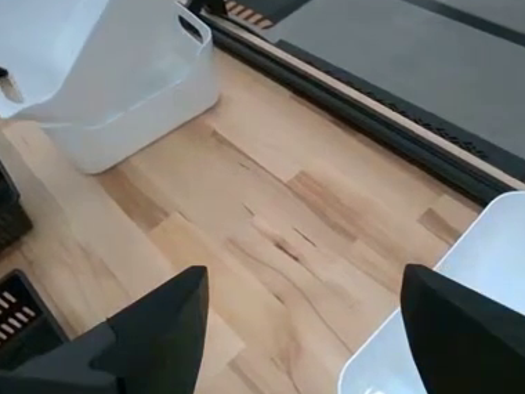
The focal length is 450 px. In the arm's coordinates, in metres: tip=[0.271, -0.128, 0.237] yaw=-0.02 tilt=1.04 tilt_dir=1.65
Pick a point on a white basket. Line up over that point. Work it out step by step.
White basket: pixel (506, 260)
Going straight down, the gripper lands: below the picture
Gap right in the picture ~ 0.133 m
Gap up in the picture ~ 0.132 m
Picture right, in the arm's axes = (cos(yaw), sin(yaw)) = (cos(-0.02), sin(-0.02)) = (1.000, -0.020)
Picture up, in the arm's axes = (-sin(yaw), cos(yaw)) = (0.020, 1.000)
Move = gap right * picture right + gap up * picture up = 0.133 * (1.000, -0.020) + 0.132 * (0.020, 1.000) = (0.136, 0.129) m
Goal = tip + move = (0.271, -0.128) + (0.136, 0.129) = (0.407, 0.001) m
Length of the move = sqrt(0.136**2 + 0.129**2) = 0.187 m
Lined up before moving (within 0.02 m)? 0.187 >= 0.02, so no
